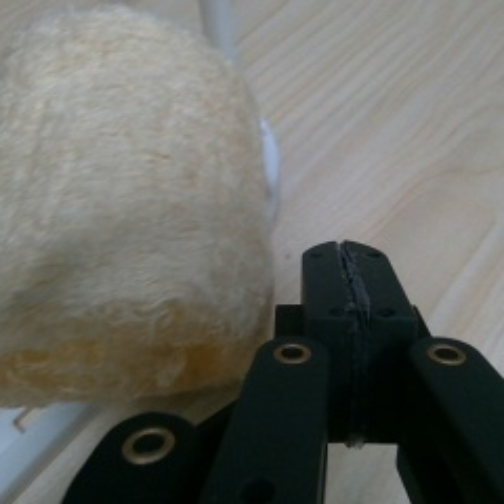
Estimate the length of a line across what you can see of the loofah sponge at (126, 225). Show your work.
Actual span ≈ 8.2 cm
Endpoints: (72, 399), (186, 33)
Span in pixels = sqrt((186 - 72)^2 + (399 - 33)^2) = 383 px
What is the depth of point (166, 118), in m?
0.088
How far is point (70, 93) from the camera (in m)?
0.086
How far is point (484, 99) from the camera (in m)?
0.179
